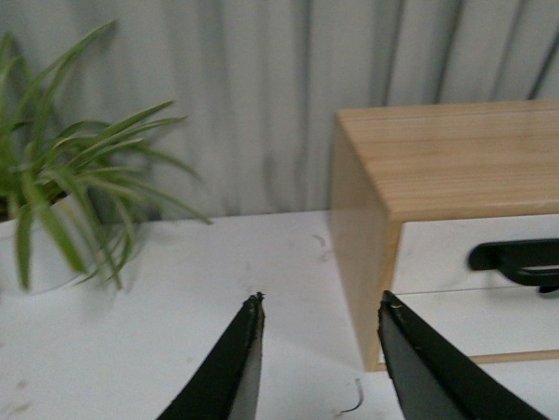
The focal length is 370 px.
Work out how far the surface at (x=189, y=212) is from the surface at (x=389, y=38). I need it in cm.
41.9
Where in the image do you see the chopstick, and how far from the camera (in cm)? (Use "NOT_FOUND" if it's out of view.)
NOT_FOUND
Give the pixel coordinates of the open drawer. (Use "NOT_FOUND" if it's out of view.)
NOT_FOUND
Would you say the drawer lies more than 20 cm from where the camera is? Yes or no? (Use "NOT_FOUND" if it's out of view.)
Yes.
